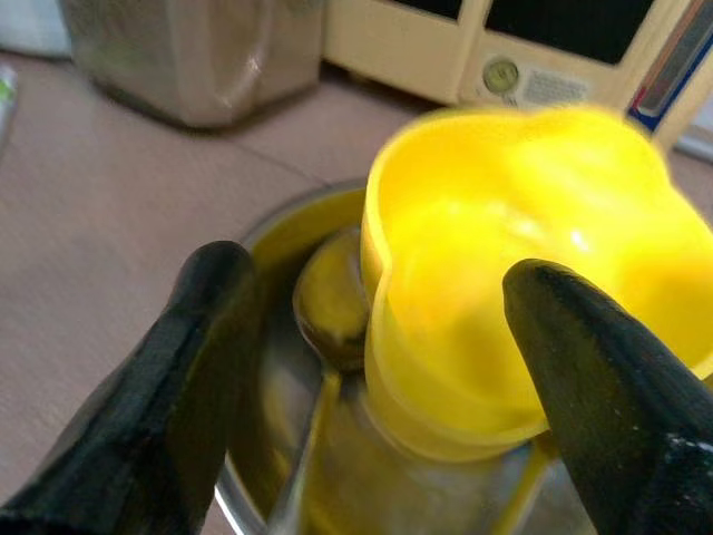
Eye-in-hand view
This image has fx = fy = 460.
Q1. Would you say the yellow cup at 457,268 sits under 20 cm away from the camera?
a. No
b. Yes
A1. b

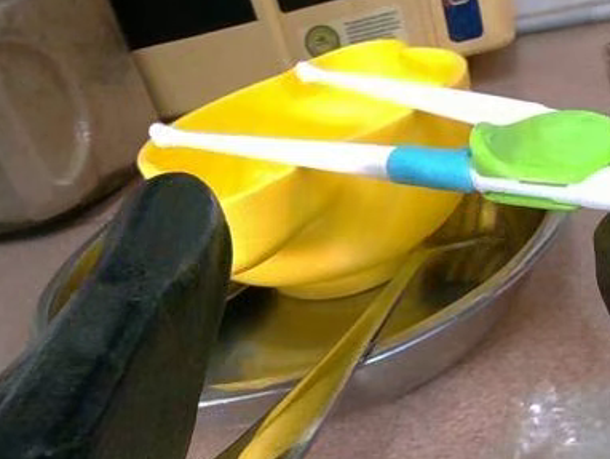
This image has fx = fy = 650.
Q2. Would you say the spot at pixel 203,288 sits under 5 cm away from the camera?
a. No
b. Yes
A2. a

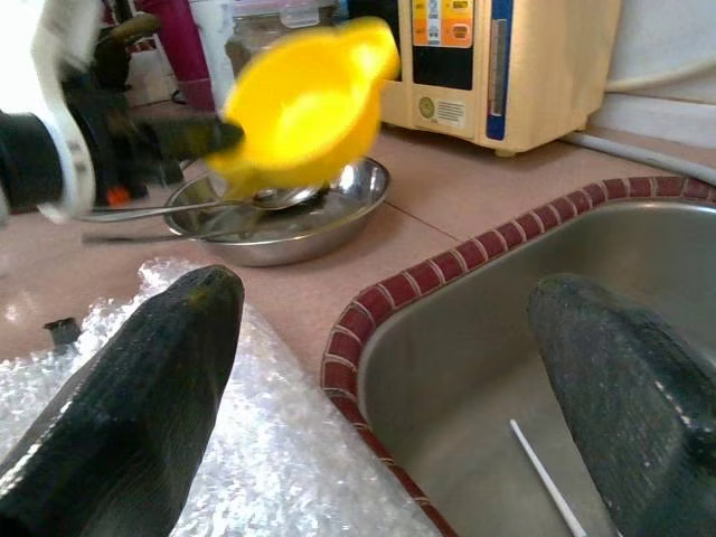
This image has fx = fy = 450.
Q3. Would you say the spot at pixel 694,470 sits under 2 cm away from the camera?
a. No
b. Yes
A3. a

